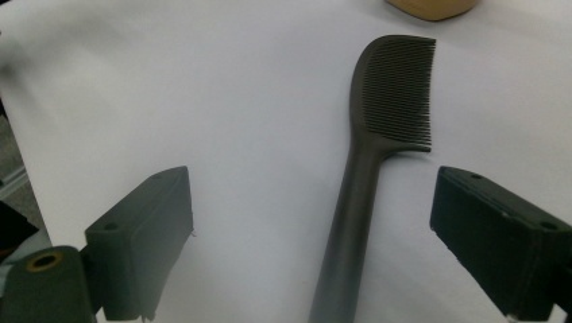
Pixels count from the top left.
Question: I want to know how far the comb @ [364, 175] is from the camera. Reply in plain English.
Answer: 0.162 m from the camera.

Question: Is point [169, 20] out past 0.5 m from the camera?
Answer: Nope

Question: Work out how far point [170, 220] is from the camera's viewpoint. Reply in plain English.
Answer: 0.079 m or so.

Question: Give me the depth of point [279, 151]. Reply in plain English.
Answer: Close to 0.192 m.

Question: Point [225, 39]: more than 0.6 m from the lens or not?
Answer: Nope

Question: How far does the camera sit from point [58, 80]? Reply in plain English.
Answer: 0.277 m.

